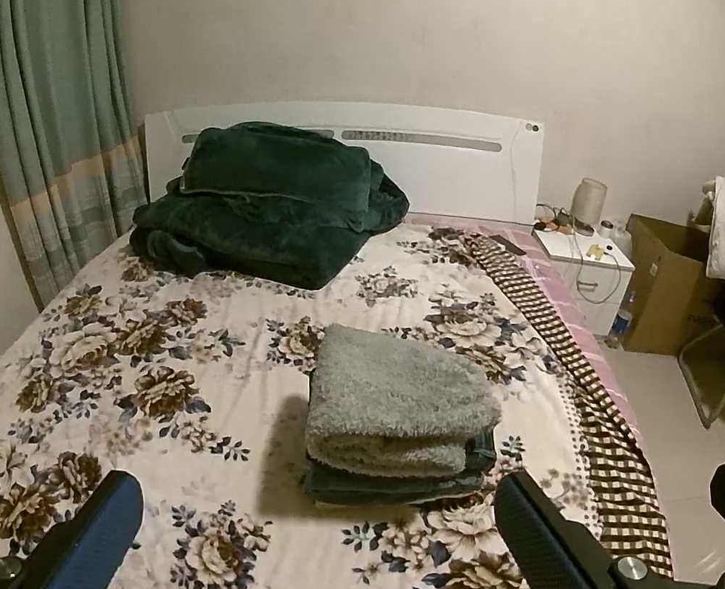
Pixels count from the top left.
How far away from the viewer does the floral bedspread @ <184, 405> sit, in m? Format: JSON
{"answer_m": 0.88}
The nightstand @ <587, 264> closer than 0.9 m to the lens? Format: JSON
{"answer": false}
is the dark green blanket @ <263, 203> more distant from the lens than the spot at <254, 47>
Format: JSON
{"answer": false}
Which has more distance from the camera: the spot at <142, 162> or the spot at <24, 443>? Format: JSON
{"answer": "spot at <142, 162>"}
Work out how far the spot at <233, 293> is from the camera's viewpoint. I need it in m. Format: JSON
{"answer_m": 1.28}
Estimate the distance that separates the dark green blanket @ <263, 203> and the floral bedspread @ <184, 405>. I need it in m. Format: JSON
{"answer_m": 0.82}
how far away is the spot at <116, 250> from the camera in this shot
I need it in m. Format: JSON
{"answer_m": 1.52}
